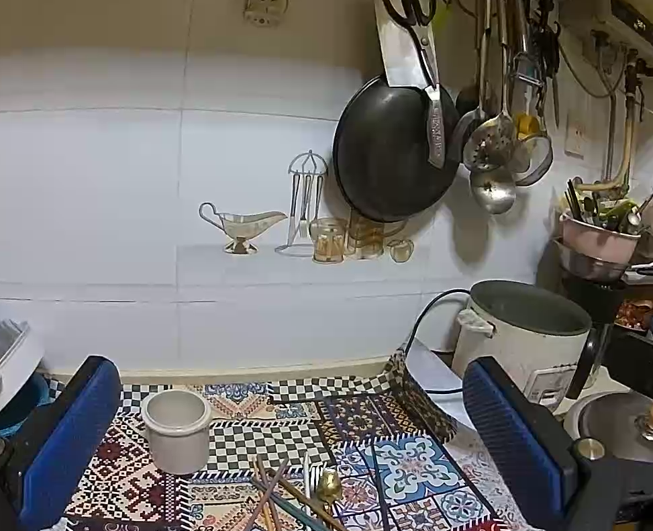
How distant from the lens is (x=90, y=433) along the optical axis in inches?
3.48

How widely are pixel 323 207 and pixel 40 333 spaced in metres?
0.52

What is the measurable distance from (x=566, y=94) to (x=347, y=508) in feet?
2.98

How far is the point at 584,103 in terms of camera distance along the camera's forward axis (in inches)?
30.92

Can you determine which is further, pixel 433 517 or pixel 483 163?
pixel 483 163

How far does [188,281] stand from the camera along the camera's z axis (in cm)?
61.7

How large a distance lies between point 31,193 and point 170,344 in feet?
1.08

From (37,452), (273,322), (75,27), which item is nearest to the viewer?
(37,452)

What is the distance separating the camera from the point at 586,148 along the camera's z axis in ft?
2.72

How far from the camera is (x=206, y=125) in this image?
54.9cm

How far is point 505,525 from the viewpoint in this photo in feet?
1.45

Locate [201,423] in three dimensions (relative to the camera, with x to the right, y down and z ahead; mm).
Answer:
(-153, 201, 476)

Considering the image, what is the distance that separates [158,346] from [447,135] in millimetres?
576

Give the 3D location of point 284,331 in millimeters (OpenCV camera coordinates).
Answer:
(-71, 113, 703)

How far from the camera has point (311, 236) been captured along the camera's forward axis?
2.170ft

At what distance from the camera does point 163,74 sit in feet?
1.65

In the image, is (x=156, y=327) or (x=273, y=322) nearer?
(x=156, y=327)

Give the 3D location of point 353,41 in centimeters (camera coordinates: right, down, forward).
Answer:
(4.8, -34.7, 57.5)

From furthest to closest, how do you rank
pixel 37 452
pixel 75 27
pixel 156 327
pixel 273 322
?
pixel 273 322 > pixel 156 327 > pixel 75 27 > pixel 37 452

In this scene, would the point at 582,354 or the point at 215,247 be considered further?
the point at 582,354

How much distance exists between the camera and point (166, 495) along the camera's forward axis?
1.468 feet

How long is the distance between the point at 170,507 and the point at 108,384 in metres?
0.45

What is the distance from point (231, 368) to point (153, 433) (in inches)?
9.43
